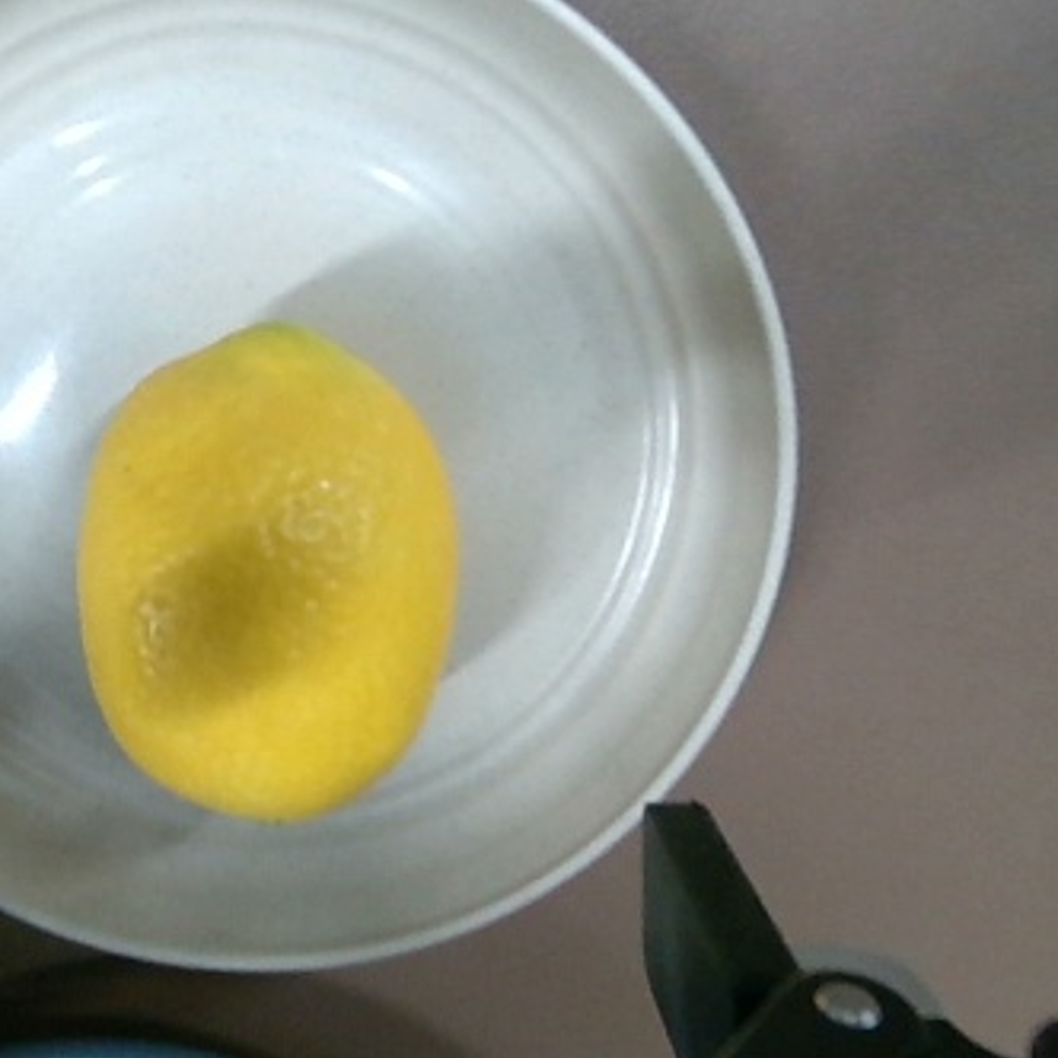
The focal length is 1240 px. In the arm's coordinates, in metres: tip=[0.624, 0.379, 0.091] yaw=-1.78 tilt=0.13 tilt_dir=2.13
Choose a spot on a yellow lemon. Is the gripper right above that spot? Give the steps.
Yellow lemon: at (269, 572)
Spot straight below the gripper: (301, 757)
Gap right in the picture ≈ -0.004 m
Gap up in the picture ≈ 0.029 m
Picture right, in the arm's axes = (cos(yaw), sin(yaw)) = (cos(-1.78), sin(-1.78)) = (-0.208, -0.978)
Picture up, in the arm's axes = (-sin(yaw), cos(yaw)) = (0.978, -0.208)
Move = gap right × picture right + gap up × picture up = -0.004 × (-0.208, -0.978) + 0.029 × (0.978, -0.208) = (0.029, -0.002) m
New position = tip + move = (0.624, 0.379) + (0.029, -0.002) = (0.653, 0.377) m
Length of the move = √(0.029² + (-0.002)²) = 0.029 m
Lined up (within 0.02 m)? 0.029 ≥ 0.02, so no
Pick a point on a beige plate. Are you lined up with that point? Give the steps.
Beige plate: at (546, 240)
Spot straight below the gripper: (301, 757)
Gap right in the picture ≈ 0.037 m
Gap up in the picture ≈ 0.070 m
Picture right, in the arm's axes = (cos(yaw), sin(yaw)) = (cos(-1.78), sin(-1.78)) = (-0.208, -0.978)
Picture up, in the arm's axes = (-sin(yaw), cos(yaw)) = (0.978, -0.208)
Move = gap right × picture right + gap up × picture up = 0.037 × (-0.208, -0.978) + 0.070 × (0.978, -0.208) = (0.061, -0.051) m
New position = tip + move = (0.624, 0.379) + (0.061, -0.051) = (0.685, 0.328) m
Length of the move = √(0.061² + (-0.051)²) = 0.080 m
Lined up (within 0.02 m)? 0.080 ≥ 0.02, so no
